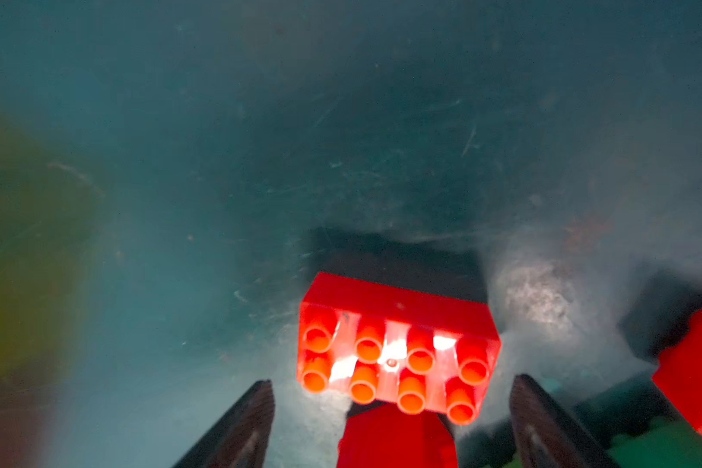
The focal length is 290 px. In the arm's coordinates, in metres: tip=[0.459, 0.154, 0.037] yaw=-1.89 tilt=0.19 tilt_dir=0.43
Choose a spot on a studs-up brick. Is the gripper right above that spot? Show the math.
Studs-up brick: pixel (395, 345)
Going straight down, the gripper lands at: (377, 395)
Gap right in the image ≈ 0.005 m
Gap up in the image ≈ 0.016 m
Image right, in the arm's axes = (cos(yaw), sin(yaw)) = (cos(-1.89), sin(-1.89)) = (-0.314, -0.949)
Image up, in the arm's axes = (-sin(yaw), cos(yaw)) = (0.949, -0.314)
Move = gap right * image right + gap up * image up = 0.005 * (-0.314, -0.949) + 0.016 * (0.949, -0.314) = (0.014, -0.010) m
New position = tip + move = (0.459, 0.154) + (0.014, -0.010) = (0.473, 0.144) m
Length of the move = sqrt(0.014^2 + (-0.010)^2) = 0.017 m
Lined up (within 0.02 m)? 0.017 < 0.02, so yes
